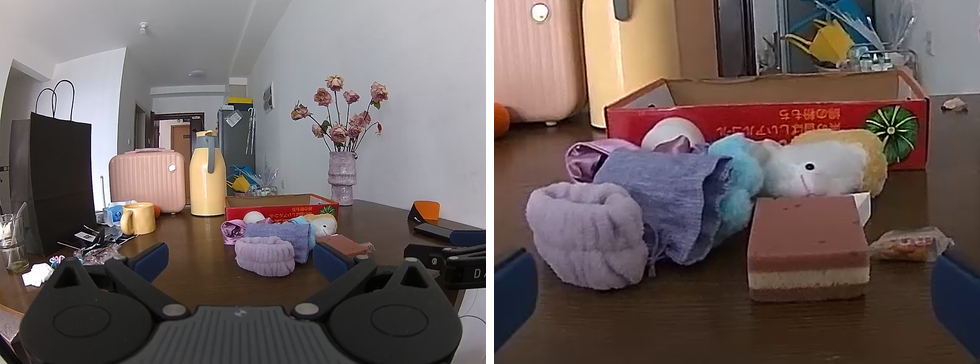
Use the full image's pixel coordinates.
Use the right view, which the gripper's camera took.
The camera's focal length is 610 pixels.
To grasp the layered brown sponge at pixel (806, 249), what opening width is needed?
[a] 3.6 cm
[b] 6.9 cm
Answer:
[b]
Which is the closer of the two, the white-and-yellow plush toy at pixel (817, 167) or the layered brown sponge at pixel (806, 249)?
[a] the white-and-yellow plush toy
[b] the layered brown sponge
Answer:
[b]
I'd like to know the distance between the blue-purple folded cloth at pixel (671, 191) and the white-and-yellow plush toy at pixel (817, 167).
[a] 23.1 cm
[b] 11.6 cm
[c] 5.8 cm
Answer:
[b]
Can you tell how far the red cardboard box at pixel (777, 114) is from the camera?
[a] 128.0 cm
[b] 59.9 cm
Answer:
[b]
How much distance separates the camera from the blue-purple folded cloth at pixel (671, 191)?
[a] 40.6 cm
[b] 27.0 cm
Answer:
[a]
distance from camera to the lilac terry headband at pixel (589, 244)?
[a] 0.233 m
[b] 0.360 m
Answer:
[b]
